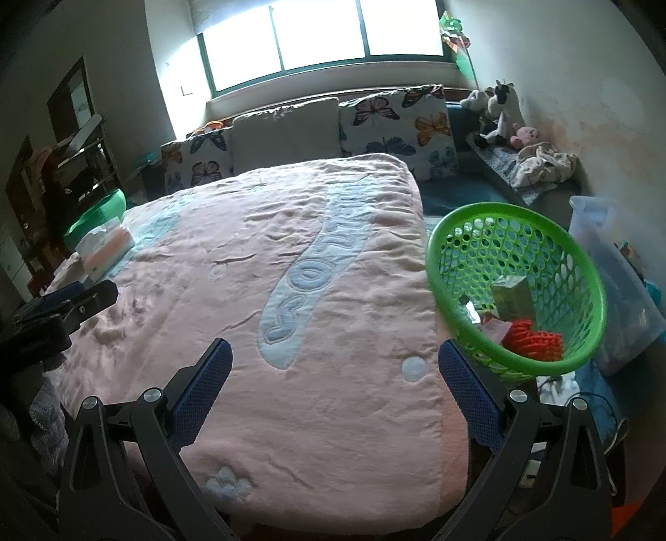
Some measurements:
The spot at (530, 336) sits 23.2 cm from the camera.
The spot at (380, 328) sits 23.2 cm from the camera.
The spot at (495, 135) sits 90.3 cm from the camera.
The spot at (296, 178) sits 54.6 cm from the camera.
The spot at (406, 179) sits 46.9 cm from the camera.
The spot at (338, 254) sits 32.5 cm from the camera.
